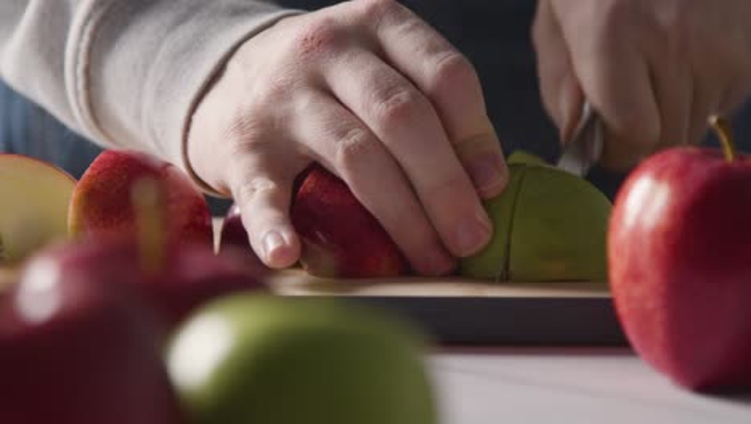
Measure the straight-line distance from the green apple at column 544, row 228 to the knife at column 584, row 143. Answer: Roughly 19.1 cm in a straight line.
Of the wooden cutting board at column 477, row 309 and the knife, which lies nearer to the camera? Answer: The wooden cutting board is closer to the camera.
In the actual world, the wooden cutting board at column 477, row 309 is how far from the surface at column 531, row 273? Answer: Approximately 6.9 cm.
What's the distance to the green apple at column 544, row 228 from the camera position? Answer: The camera is 80.4 cm from the green apple at column 544, row 228.
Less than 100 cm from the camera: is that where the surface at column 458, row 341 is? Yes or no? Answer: yes
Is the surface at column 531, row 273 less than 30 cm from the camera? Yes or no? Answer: no
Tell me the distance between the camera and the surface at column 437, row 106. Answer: About 81.1 cm.
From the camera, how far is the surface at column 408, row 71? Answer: It's roughly 82.2 cm from the lens.
